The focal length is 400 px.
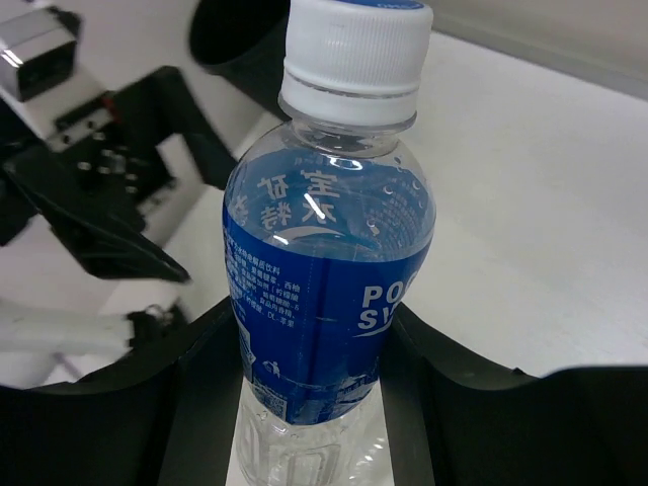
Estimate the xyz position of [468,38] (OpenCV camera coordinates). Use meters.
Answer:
(0.236, -0.344, 0.658)

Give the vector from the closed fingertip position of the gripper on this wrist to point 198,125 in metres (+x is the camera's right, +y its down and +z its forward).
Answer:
(-0.090, -0.110, 0.151)

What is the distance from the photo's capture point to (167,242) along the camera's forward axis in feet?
3.17

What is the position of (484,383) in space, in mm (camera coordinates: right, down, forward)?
(25, 22, 62)

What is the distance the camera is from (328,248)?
3.80 inches

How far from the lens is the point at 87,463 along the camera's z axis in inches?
2.14

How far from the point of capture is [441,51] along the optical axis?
0.68m

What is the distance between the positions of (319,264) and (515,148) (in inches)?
21.76

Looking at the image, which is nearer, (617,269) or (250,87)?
(617,269)

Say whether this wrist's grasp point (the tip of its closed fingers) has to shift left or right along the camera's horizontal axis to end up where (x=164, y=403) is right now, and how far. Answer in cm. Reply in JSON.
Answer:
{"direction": "left", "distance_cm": 2.4}

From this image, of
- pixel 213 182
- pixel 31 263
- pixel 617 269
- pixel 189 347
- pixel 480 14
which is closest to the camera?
pixel 189 347

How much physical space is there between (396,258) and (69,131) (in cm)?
25.7

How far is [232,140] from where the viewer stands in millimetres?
939

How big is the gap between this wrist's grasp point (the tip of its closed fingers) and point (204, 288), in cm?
70.6

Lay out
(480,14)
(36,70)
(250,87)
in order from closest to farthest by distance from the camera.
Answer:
(36,70)
(250,87)
(480,14)

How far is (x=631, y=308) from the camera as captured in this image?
1.431ft

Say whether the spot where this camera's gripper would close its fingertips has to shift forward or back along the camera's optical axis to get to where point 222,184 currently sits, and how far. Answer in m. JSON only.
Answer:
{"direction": "forward", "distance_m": 0.177}

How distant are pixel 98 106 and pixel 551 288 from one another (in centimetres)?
50.0

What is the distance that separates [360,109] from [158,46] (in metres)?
0.78

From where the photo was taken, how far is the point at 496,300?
51.1cm

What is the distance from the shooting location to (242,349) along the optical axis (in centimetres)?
12.7

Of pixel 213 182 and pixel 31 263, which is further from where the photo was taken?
pixel 31 263

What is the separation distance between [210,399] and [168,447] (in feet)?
0.08

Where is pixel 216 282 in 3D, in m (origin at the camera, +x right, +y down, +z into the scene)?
(-0.218, 0.073, 0.795)

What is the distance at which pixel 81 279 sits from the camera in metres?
0.90

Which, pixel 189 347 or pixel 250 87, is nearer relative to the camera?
pixel 189 347

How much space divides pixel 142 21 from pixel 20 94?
571 mm
